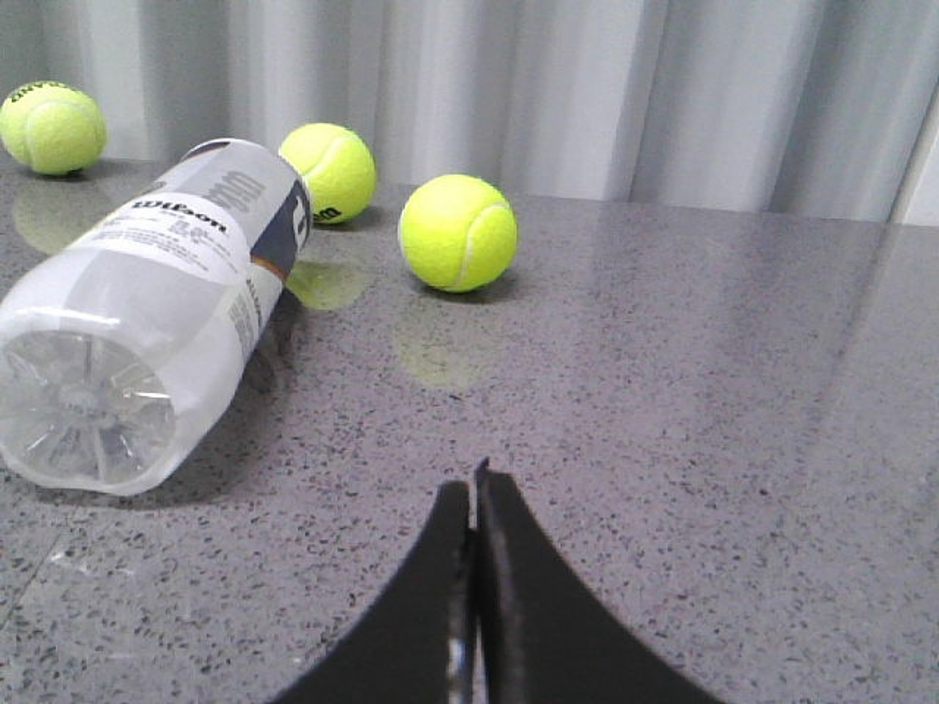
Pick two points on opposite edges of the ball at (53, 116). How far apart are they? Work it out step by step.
True span ~ 6.6 cm
Endpoints: (53, 81), (53, 175)
Span in pixels = 175 - 81 = 94 px
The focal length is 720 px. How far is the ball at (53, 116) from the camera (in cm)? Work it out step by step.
Depth = focal length * true span / span in pixels = 720 * 6.6 / 94 = 50.6 cm
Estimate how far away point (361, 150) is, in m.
0.489
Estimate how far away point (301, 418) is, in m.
0.284
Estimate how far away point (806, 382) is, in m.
0.365
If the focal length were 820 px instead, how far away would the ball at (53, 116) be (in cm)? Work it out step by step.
Depth = focal length * true span / span in pixels = 820 * 6.6 / 94 = 57.6 cm
